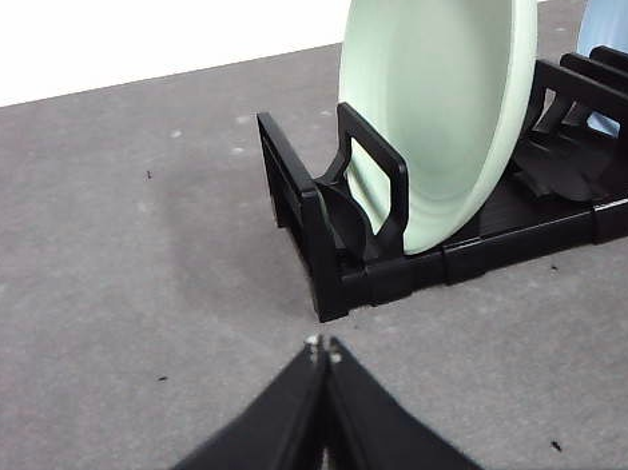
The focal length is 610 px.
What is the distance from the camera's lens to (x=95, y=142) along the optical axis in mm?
591

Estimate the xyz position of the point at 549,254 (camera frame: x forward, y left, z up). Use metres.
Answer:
(0.351, -0.137, -0.011)

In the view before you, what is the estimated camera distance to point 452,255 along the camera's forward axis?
32.9 cm

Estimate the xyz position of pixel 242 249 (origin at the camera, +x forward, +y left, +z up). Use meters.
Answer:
(0.397, 0.047, -0.009)

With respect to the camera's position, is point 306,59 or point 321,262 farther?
point 306,59

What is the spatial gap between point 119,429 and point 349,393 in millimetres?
211

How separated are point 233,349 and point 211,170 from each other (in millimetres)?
227

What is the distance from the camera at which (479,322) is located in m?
0.311

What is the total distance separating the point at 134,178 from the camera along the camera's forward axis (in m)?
0.512

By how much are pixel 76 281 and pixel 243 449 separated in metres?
0.333

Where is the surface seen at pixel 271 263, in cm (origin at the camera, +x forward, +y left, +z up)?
(38.0, 2.6, -1.8)

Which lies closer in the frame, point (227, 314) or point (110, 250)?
point (227, 314)

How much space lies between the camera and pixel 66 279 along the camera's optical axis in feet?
1.279

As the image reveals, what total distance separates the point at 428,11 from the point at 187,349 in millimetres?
236

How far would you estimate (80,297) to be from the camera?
0.372 meters

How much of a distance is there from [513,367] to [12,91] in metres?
0.670

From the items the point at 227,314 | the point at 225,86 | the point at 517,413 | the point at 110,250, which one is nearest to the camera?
the point at 517,413

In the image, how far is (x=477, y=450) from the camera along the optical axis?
247 millimetres

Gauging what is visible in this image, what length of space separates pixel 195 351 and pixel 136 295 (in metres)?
0.070

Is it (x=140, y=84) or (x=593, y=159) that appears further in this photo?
(x=140, y=84)

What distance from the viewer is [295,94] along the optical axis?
641 mm

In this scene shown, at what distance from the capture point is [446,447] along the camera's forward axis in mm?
85

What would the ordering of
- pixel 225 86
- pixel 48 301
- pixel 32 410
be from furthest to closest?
pixel 225 86, pixel 48 301, pixel 32 410
